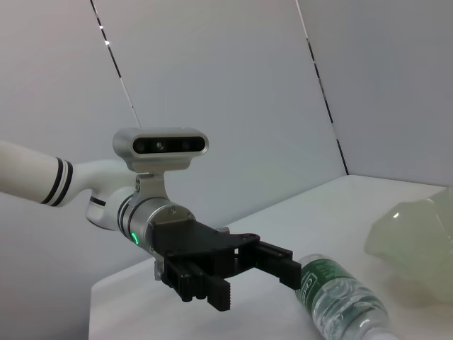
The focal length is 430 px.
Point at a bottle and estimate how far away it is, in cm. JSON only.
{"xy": [345, 309], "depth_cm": 38.5}
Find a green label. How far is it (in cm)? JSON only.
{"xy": [320, 272], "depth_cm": 42.6}
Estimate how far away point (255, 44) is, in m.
0.907
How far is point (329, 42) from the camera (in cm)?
86.7
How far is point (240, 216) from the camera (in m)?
0.938
